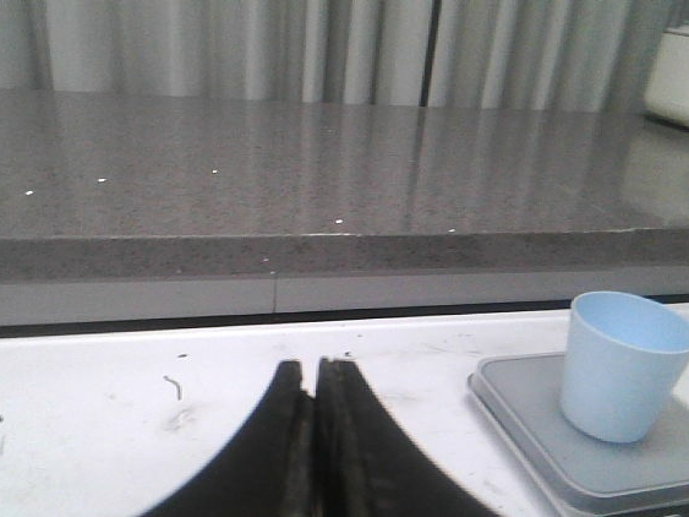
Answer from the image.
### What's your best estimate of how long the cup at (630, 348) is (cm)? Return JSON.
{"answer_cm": 9.9}

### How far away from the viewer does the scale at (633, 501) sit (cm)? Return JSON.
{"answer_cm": 37.1}

